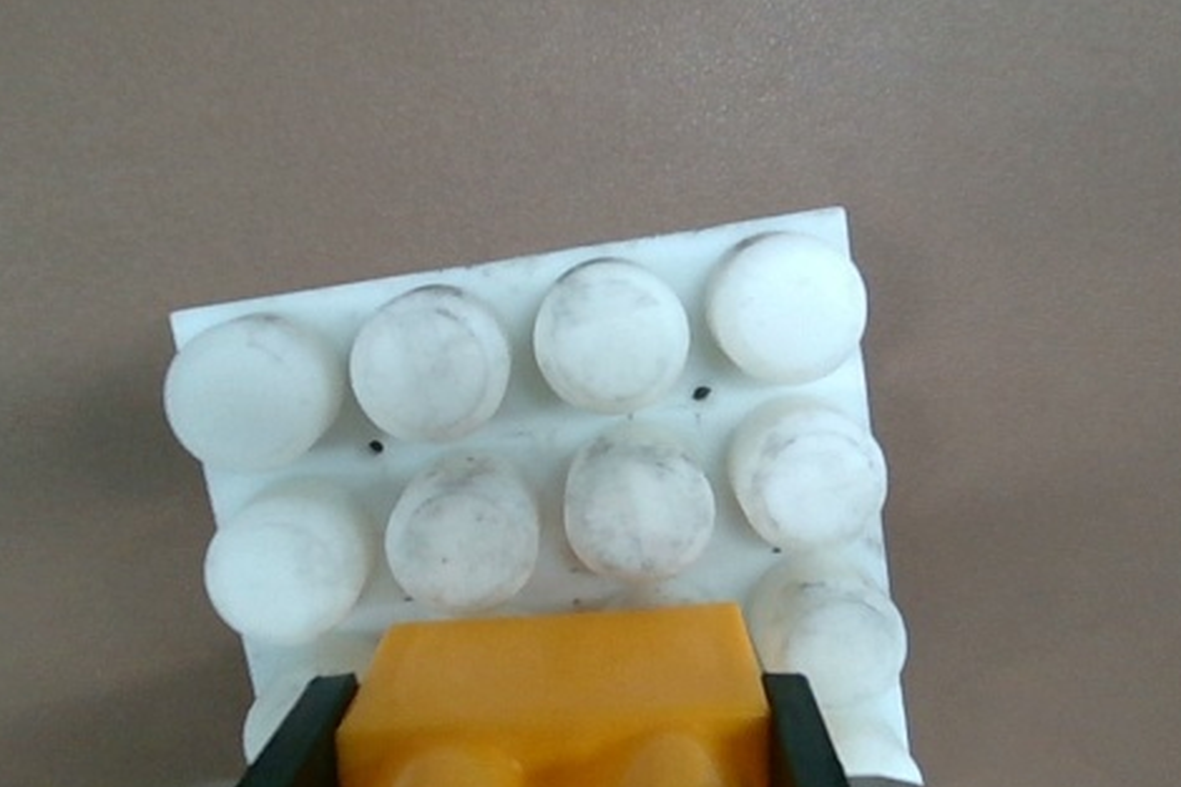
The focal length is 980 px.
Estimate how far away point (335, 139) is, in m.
0.18
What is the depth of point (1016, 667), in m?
0.21
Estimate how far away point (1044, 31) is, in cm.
18.9
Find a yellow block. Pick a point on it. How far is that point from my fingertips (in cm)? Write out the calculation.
Where the fingertips would meet: at (562, 716), depth ≈ 16.4 cm
Yellow block: at (569, 763), depth ≈ 13.6 cm
Ahead = object depth − fingertip depth = 13.6 − 16.4 = -2.8 cm
Right of the fingertips ≈ 0.3 cm
Down from the fingertips ≈ -0.4 cm
Straight-line distance = √(ahead² + right² + down²) = √((-2.8)² + 0.3² + (-0.4)²) = 2.8 cm
